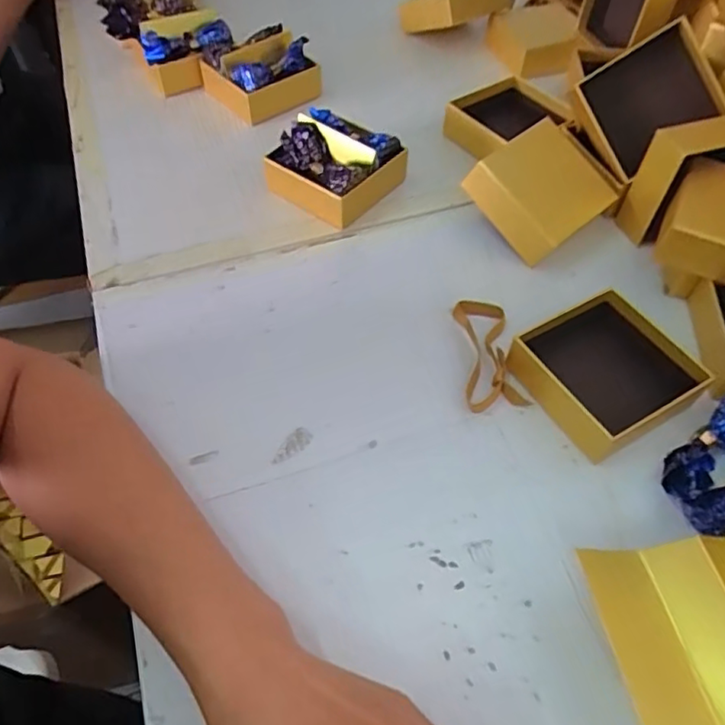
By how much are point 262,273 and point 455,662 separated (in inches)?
11.69

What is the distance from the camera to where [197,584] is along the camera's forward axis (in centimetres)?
28.0

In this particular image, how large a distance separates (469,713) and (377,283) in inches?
11.20

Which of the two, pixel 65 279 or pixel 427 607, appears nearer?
pixel 427 607

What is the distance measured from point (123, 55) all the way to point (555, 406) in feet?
1.95

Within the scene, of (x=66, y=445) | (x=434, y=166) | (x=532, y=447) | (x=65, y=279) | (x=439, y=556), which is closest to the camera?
(x=66, y=445)

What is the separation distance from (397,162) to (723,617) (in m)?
0.38

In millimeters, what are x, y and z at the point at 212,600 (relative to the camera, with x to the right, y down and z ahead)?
(-68, 108, 276)

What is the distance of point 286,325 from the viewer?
43.5cm

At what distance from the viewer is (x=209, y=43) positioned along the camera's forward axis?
0.58 metres

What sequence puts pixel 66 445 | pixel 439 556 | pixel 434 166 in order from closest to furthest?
pixel 66 445
pixel 439 556
pixel 434 166

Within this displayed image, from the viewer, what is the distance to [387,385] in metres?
0.40

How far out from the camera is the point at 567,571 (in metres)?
0.33

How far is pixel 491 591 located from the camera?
326 millimetres

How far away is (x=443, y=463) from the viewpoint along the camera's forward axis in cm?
37.3

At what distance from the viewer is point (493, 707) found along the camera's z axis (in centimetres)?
29.7

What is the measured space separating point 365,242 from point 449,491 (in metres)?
0.22

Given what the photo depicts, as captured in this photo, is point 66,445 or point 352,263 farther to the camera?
point 352,263

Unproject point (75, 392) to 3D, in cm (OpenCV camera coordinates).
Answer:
(-15.7, 1.6, 32.6)

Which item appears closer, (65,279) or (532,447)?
(532,447)

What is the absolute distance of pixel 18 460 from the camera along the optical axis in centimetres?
30.9

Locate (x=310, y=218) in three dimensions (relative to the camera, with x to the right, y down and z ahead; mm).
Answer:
(-43, -119, 493)
